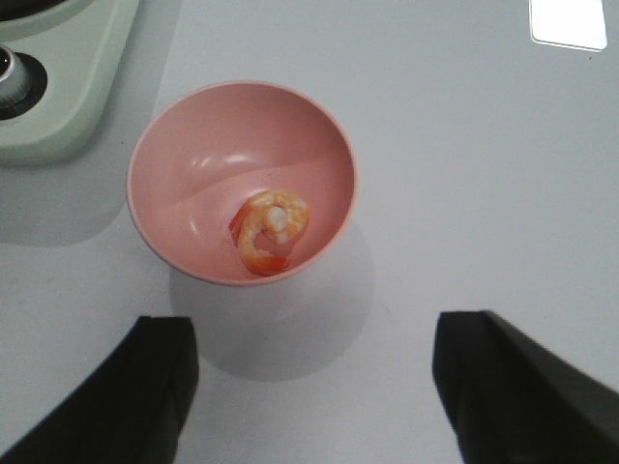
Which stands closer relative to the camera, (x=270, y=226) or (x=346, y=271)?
(x=270, y=226)

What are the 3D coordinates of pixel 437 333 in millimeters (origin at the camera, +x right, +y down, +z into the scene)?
(29, 25, 107)

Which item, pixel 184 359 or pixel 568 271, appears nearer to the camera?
pixel 184 359

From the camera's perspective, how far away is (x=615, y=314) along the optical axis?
32.1 centimetres

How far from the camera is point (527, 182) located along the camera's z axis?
0.357 m

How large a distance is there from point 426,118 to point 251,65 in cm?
14.6

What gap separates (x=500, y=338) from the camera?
9.4 cm

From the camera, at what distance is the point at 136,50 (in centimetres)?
38.7

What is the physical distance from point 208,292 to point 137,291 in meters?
0.046

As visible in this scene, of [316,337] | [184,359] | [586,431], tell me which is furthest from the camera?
[316,337]

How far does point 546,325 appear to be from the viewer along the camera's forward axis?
31.7cm

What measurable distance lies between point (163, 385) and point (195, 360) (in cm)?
2.3

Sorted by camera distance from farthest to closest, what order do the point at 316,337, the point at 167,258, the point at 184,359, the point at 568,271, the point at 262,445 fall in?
the point at 568,271, the point at 316,337, the point at 262,445, the point at 167,258, the point at 184,359

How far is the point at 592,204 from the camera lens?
352 mm

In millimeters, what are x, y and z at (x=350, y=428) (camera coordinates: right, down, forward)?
(26, 125, 288)

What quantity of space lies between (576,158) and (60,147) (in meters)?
0.367

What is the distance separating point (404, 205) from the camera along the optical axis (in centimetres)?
34.6

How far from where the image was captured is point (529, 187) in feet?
1.168

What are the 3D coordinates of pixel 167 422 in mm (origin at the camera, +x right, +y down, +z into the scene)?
(-25, 36, 85)

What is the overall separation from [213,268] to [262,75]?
0.170 m

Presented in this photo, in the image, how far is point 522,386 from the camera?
0.272 ft

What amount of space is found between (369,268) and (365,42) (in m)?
0.198
